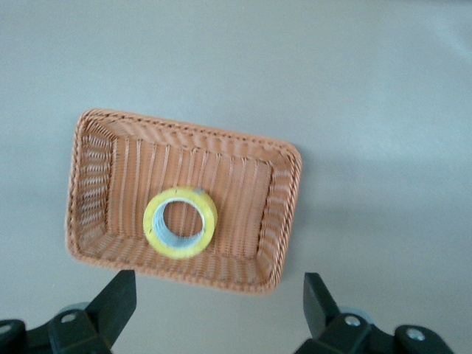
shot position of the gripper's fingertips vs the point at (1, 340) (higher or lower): higher
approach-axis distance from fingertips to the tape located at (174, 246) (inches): 11.2
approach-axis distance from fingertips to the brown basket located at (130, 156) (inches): 12.8
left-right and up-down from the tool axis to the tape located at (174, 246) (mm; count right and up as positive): [-92, -69]
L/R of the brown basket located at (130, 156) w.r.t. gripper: left
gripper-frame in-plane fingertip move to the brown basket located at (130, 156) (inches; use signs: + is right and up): [-6.8, 2.9]
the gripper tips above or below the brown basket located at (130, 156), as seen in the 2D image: below
